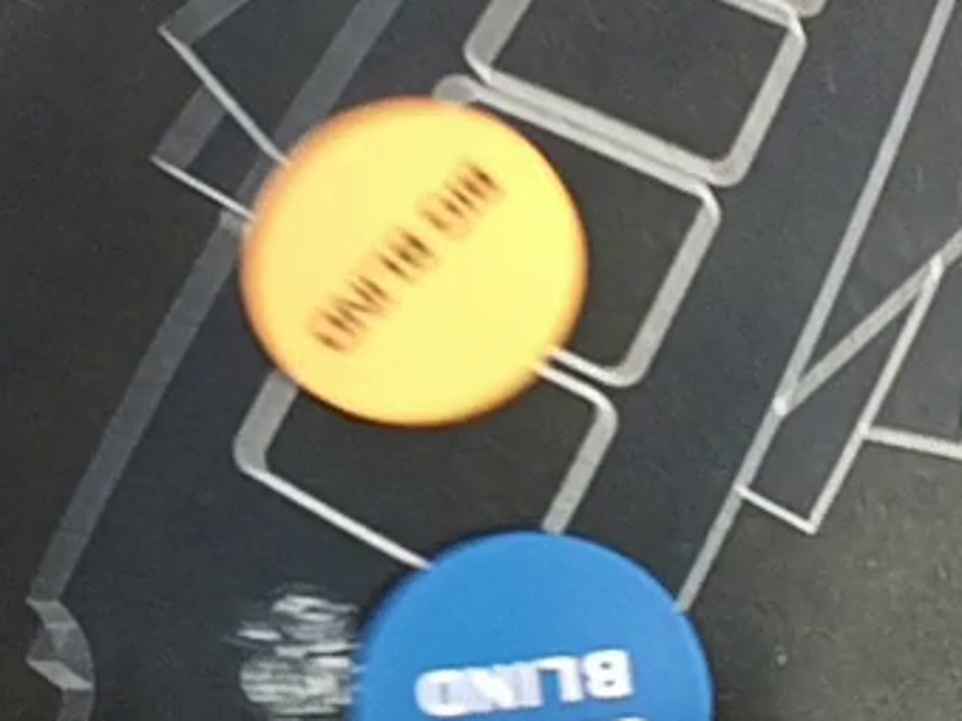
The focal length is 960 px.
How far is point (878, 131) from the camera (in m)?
0.142
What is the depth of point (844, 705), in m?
0.124
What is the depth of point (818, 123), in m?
0.143
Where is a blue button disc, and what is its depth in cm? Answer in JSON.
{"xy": [532, 708], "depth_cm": 12.2}
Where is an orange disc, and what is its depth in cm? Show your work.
Location: (415, 262)
Edge pixels: (305, 390), (521, 137)
Span in pixels = sqrt((521 - 305)^2 + (390 - 137)^2) = 333 px
Physical span: about 4.9 cm
Depth = focal length * physical span / span in pixels = 960 * 4.9 / 333 = 14.1 cm
